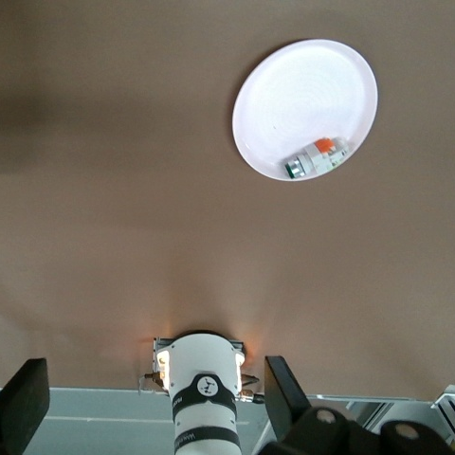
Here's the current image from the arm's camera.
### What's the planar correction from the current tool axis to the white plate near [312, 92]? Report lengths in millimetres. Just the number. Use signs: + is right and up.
184, 199

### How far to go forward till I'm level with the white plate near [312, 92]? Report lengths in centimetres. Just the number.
33.1

